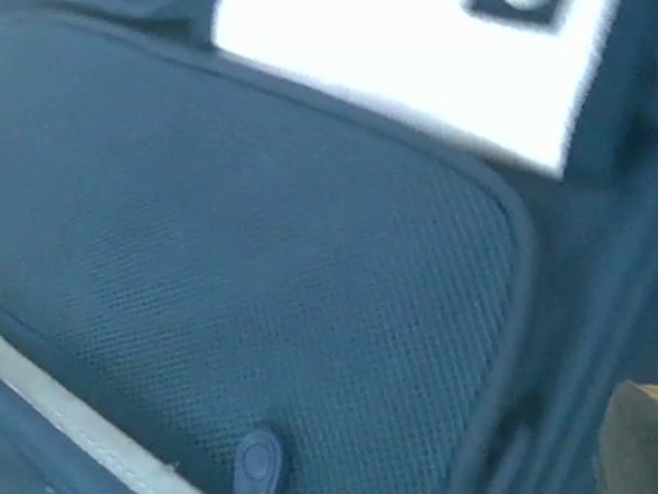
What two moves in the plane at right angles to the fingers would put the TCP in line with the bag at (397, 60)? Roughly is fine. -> Right 3cm; up 0cm.
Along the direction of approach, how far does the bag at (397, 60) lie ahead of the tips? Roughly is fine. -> Approximately 13cm.
